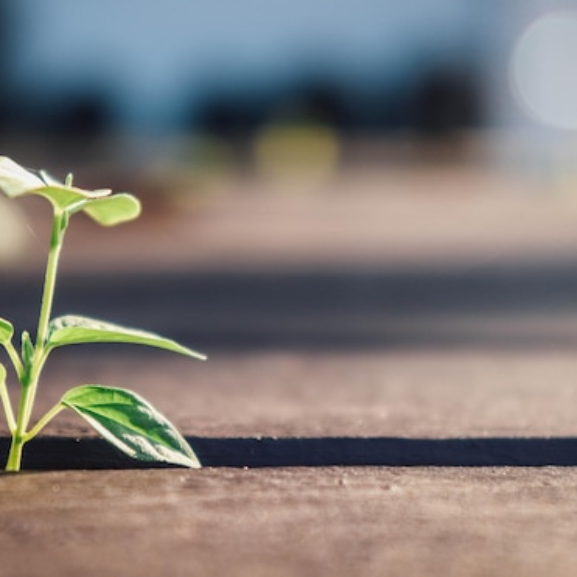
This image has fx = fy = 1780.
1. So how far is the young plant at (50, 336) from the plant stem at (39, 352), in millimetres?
6 millimetres
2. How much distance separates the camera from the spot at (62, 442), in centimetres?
42.1 centimetres
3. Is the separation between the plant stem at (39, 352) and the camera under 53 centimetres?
yes
